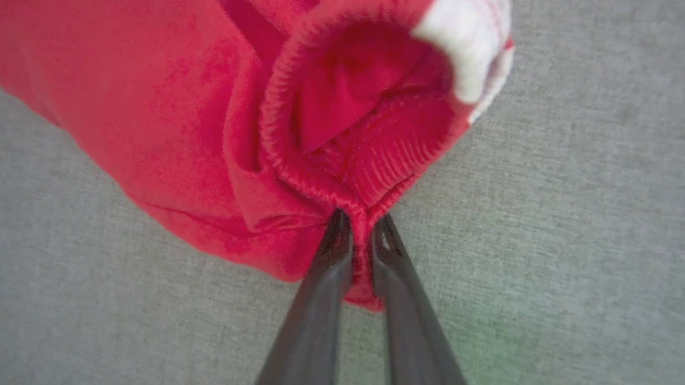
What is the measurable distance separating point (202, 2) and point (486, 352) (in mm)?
156

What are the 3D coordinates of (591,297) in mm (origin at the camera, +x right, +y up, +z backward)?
(80, -34, -88)

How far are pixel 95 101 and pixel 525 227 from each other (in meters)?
0.165

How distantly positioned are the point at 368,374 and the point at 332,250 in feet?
0.178

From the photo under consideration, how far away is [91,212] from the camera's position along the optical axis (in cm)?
12.0

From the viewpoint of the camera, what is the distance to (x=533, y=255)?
0.091 metres

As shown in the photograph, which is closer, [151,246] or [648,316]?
[648,316]

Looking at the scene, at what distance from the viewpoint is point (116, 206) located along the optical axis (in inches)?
4.62

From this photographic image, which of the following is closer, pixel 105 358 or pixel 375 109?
pixel 375 109

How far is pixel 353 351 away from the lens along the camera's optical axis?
4.00 inches

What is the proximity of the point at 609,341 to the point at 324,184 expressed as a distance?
0.344 feet

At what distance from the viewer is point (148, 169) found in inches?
4.08

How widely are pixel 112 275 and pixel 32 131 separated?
0.076 meters

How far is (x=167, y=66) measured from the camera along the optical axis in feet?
0.340

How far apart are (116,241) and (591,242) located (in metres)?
0.175

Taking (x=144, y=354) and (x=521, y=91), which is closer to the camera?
(x=521, y=91)

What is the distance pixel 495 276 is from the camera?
9.3 cm

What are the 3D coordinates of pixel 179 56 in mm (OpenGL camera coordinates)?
(-59, 49, -103)

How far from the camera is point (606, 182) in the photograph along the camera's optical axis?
88mm

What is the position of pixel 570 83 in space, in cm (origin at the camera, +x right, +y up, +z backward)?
(7.7, 3.7, -9.1)

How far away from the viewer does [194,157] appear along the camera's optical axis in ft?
0.331
